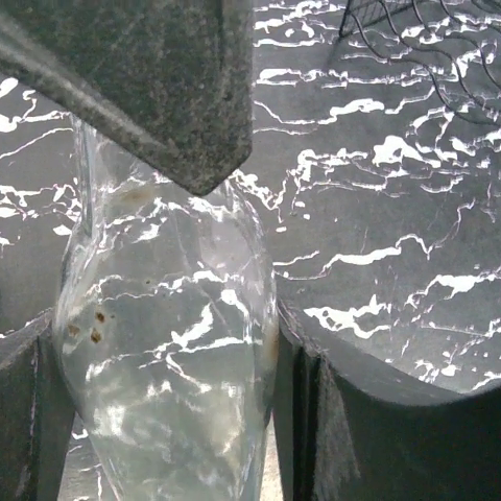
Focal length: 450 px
The gap between the jaw tips and the bottle near column 167, row 324 is about 4.6 cm.
